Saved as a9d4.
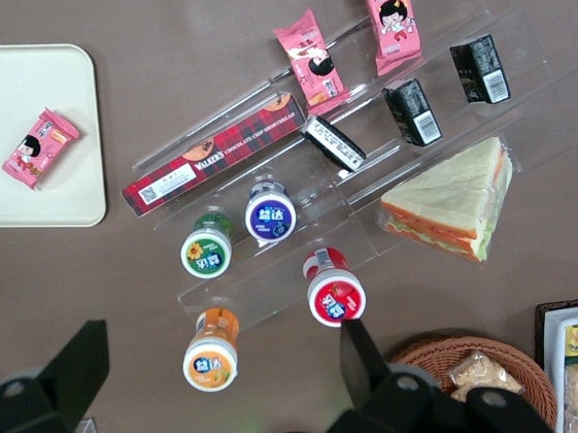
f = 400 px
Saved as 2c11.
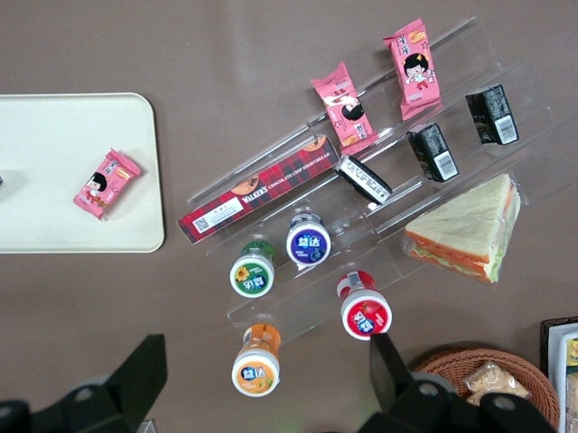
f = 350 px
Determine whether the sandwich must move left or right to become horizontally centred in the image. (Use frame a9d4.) left
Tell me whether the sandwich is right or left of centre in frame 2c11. right
